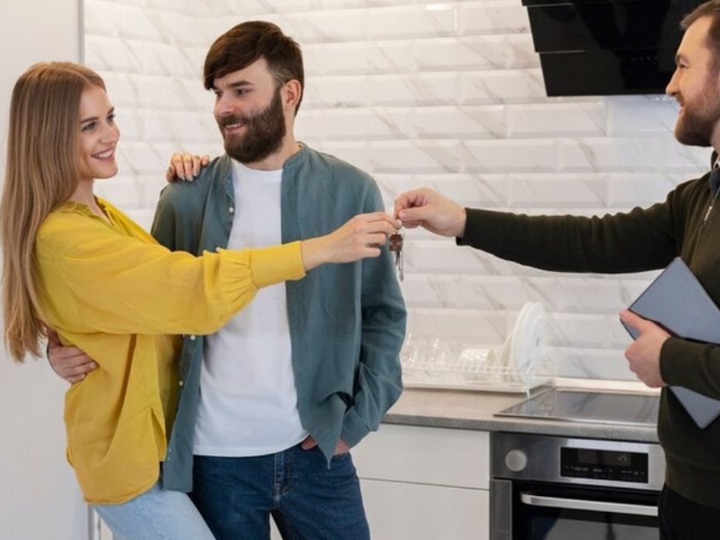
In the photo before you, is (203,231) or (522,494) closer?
(203,231)

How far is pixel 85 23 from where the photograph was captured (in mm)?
3391

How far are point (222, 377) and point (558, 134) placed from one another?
1594 millimetres

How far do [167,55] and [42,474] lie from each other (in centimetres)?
134

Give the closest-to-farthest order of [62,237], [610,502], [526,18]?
[62,237] → [610,502] → [526,18]

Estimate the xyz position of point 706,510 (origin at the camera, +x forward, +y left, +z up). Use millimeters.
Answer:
(2067, -603, -419)

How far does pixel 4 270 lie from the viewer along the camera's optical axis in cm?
221

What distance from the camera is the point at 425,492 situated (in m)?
3.15

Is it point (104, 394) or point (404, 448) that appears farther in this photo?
point (404, 448)

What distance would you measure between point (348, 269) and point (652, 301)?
2.10 ft

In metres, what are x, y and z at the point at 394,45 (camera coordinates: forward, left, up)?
(3.69, -0.10, 0.69)

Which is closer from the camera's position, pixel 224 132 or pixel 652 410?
pixel 224 132

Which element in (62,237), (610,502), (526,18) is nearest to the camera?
(62,237)

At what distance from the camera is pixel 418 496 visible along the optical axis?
316cm

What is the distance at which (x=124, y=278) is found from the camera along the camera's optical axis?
83.3 inches

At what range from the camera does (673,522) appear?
2.15 meters

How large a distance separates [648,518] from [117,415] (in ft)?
4.69

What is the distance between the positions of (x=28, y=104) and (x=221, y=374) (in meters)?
0.62

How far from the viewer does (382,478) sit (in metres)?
3.20

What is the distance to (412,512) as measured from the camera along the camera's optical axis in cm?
317

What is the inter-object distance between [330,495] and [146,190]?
157 cm

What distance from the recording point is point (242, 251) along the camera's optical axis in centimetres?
214

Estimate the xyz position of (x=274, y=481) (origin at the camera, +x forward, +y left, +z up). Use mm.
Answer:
(2332, 166, -411)
